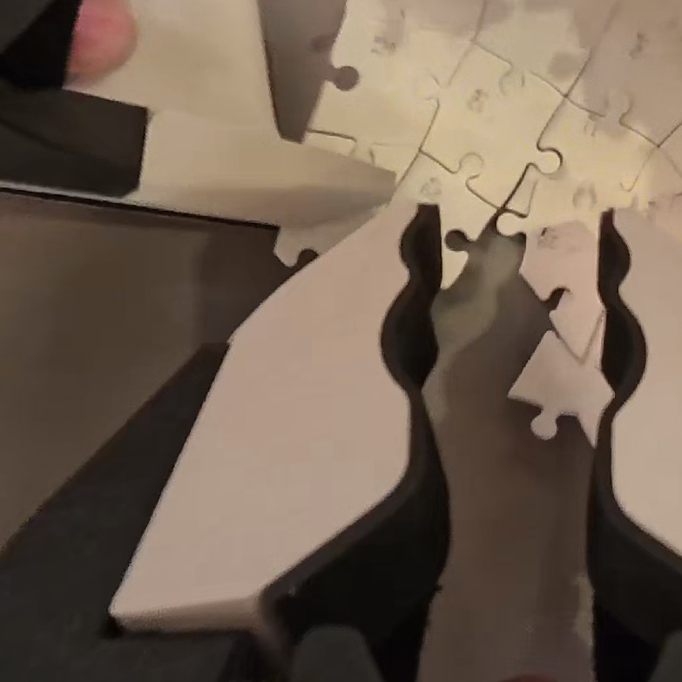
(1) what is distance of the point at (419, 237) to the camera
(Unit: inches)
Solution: 4.6 inches or so.
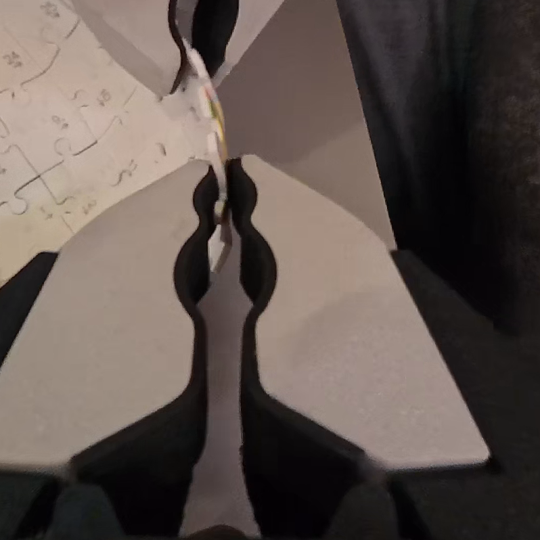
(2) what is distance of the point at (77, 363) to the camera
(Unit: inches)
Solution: 2.9 inches or so.
